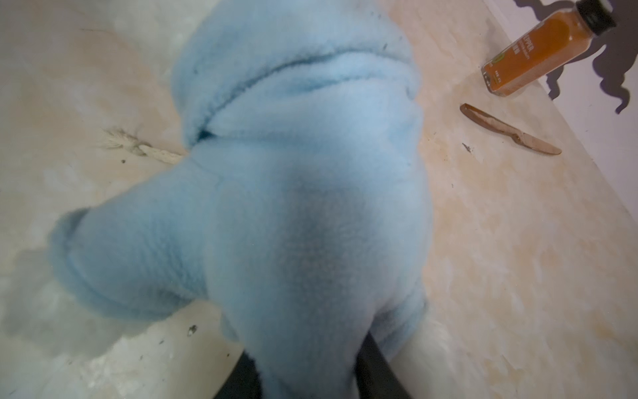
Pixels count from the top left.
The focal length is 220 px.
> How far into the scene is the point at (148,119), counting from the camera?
Looks like 134mm.
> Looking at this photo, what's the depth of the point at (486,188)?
The point at (486,188) sits about 245mm away.
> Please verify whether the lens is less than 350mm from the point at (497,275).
Yep
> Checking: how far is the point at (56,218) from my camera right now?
Close to 107mm.
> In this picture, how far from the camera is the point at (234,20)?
77mm or so.
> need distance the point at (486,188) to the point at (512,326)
I'd say 125mm.
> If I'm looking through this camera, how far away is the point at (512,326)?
About 203mm from the camera.
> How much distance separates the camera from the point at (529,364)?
About 198mm from the camera.
